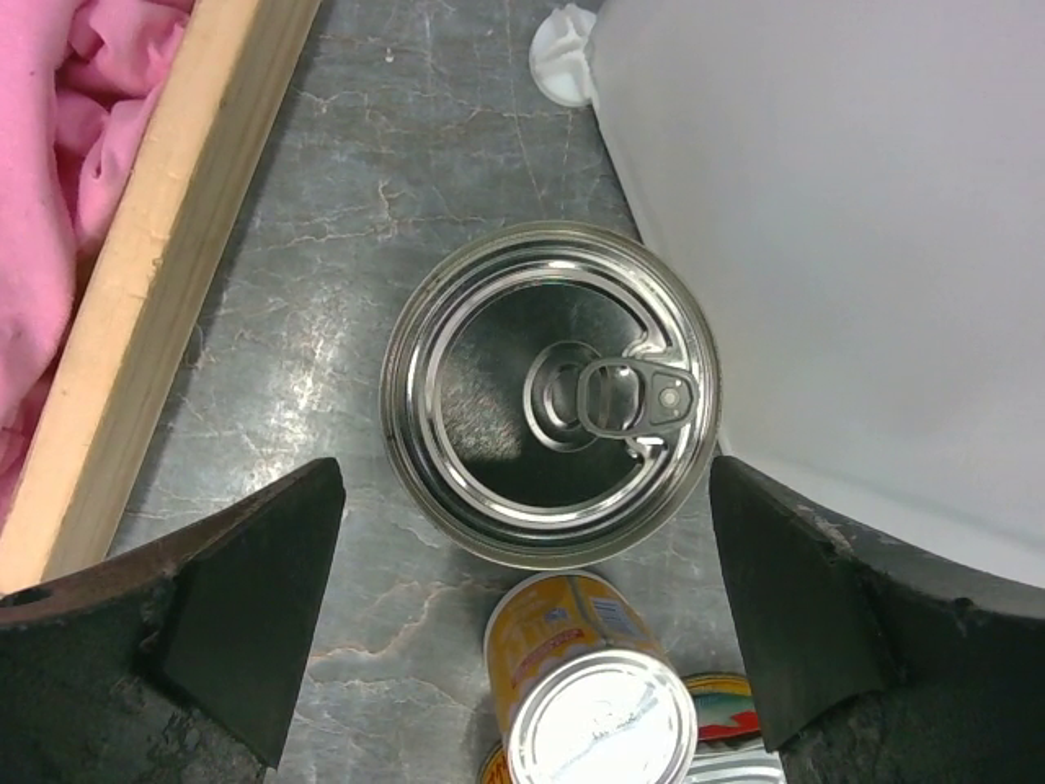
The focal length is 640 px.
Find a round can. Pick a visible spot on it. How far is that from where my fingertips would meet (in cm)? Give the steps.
Where the fingertips would meet: pixel (522, 473), depth ~ 14.9 cm
Round can: pixel (593, 706), depth ~ 20.4 cm
Forward = object depth - fingertip depth = 20.4 - 14.9 = 5.5 cm
Right of the fingertips ~ 2.2 cm
Down from the fingertips ~ 8.3 cm
Straight-line distance = sqrt(forward**2 + right**2 + down**2) = sqrt(5.5**2 + 2.2**2 + 8.3**2) = 10.2 cm
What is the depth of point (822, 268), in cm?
16.0
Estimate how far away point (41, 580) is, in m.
0.192
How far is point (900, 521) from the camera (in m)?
0.173
